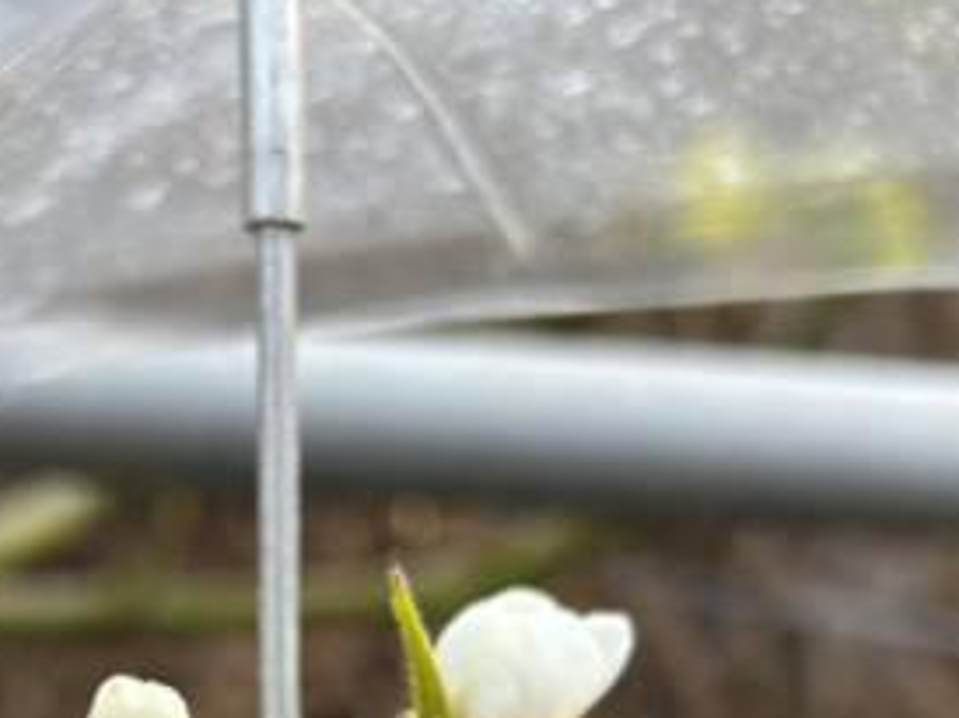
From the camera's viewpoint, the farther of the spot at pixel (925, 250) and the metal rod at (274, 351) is the spot at pixel (925, 250).
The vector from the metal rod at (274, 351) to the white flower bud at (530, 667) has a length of 3.5cm.
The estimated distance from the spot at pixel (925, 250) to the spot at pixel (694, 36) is 3.7cm.
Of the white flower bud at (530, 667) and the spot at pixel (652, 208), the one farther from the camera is the spot at pixel (652, 208).
